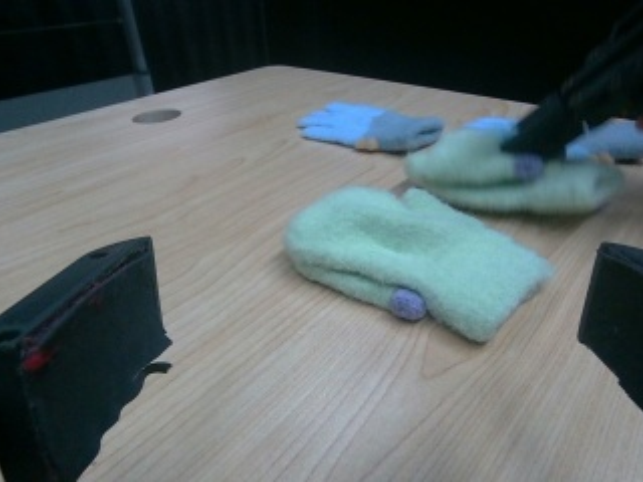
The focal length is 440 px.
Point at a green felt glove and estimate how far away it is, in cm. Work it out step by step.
Location: (374, 244)
Opposite edges: (299, 213), (532, 295)
Size in the image = √((532 - 299)² + (295 - 213)²) = 247 px
Real size ≈ 11.2 cm
Depth = focal length · real size / size in the image = 440 · 11.2 / 247 = 20.0 cm
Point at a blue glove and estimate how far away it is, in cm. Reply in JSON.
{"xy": [366, 127], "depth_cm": 36.9}
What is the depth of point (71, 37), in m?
1.41
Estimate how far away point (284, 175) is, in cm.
32.0
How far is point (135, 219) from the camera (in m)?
0.27
